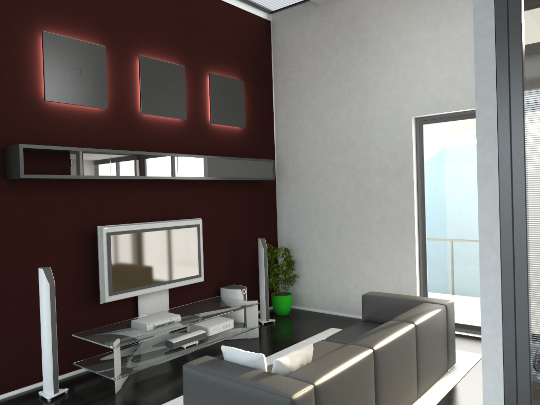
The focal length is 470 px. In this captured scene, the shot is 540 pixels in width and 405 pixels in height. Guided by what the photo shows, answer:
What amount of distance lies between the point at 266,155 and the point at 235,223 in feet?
4.08

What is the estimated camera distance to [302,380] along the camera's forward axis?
2.77 meters

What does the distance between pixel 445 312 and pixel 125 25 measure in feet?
15.0

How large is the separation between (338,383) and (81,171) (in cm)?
315

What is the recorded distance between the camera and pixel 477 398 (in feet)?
12.9

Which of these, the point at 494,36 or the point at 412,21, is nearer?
the point at 494,36

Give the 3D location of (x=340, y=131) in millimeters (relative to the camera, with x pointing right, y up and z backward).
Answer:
(1006, 1013, -6633)

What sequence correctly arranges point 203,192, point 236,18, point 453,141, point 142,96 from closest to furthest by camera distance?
point 142,96, point 453,141, point 203,192, point 236,18

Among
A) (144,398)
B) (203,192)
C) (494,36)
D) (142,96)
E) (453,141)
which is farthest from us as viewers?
(203,192)

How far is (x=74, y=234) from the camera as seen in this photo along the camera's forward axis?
4.80m

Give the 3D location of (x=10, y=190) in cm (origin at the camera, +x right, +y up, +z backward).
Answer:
(-240, 11, -433)

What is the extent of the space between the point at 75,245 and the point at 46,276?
2.12 ft

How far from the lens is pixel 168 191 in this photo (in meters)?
5.75

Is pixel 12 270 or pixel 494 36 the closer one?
pixel 494 36

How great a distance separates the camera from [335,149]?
264 inches

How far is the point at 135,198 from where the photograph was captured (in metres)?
5.38

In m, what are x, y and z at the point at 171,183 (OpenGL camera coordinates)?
(-1.22, 0.24, -5.79)

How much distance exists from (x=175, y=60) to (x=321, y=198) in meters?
2.78

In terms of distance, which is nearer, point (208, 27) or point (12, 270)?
point (12, 270)

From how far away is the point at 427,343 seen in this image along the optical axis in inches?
159

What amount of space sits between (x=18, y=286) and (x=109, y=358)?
3.83 feet

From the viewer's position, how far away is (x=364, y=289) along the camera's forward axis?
6475mm

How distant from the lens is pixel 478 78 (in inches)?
46.6
